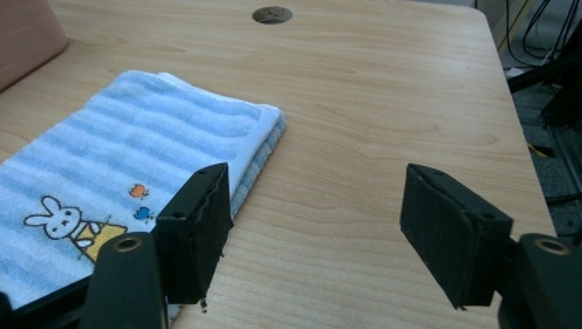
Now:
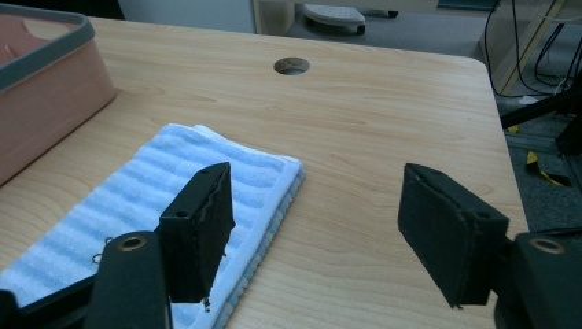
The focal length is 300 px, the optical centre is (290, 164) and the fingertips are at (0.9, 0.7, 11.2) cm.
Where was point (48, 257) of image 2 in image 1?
out of view
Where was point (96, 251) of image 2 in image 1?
[29, 213]
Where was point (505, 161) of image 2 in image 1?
[510, 109]
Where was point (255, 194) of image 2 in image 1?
[227, 145]
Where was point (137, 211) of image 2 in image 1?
[84, 166]
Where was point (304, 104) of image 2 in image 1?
[285, 54]
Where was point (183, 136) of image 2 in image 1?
[143, 83]
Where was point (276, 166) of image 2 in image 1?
[252, 113]
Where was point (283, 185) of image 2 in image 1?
[260, 134]
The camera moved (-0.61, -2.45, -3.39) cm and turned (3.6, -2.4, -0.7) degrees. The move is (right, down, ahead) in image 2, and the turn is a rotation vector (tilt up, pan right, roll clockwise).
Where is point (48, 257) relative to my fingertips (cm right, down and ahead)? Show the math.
Same point in image 1: out of view, so can't triangulate
Estimated depth ~ 20.0 cm
Right of the camera ~ -16.3 cm
Down from the camera ~ 6.3 cm
Offset = (right, down, depth) - fingertips = (-16.3, 6.3, 20.0) - (0.9, 0.7, 11.2) = (-17.2, 5.6, 8.8) cm
Between the fingers? no
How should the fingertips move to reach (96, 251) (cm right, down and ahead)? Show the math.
Same point in image 1: (29, 213)
Lens distortion: small
Corrected for the turn = (29, 213) rotated by (-3.6, 2.4, 0.7) degrees = (47, 227)
Shift in x = 47 - 96 = -49 px
Pixels from centre = 47 - 290 = -243 px
Depth = (focal length * move right - pixels from centre * move ahead) / shift = (300 * (-0.61) - (-243) * (-3.39)) / (-49) = (-183 - 823.77) / (-49) = -1006.77 / (-49) = 20.5 cm
Right of the camera ~ -13.4 cm
Down from the camera ~ 6.1 cm
Offset = (right, down, depth) - fingertips = (-13.4, 6.1, 20.5) - (0.9, 0.7, 11.2) = (-14.3, 5.4, 9.3) cm
Between the fingers? no
